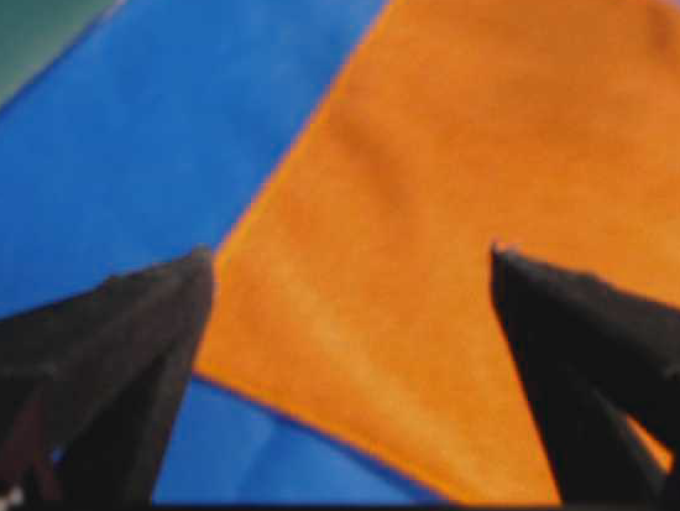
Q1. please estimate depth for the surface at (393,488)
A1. 27.3 cm

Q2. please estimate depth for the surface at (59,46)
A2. 36.7 cm

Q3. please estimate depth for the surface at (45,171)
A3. 32.9 cm

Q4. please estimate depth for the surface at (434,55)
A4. 38.2 cm

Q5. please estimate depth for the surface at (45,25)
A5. 37.3 cm

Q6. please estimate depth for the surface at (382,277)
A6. 31.5 cm

